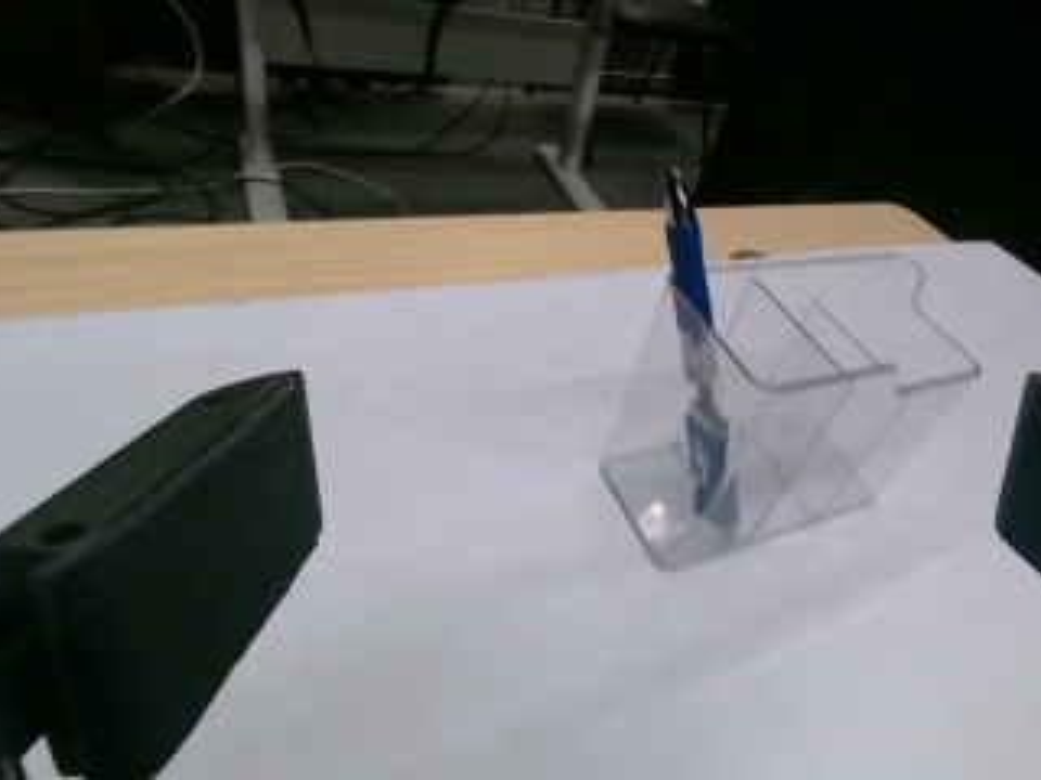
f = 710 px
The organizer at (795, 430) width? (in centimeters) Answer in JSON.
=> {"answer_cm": 14.9}
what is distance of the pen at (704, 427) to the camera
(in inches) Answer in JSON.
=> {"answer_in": 9.5}
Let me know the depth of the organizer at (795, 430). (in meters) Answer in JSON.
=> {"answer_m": 0.244}
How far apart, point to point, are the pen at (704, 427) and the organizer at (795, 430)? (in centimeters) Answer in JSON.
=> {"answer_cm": 3.2}
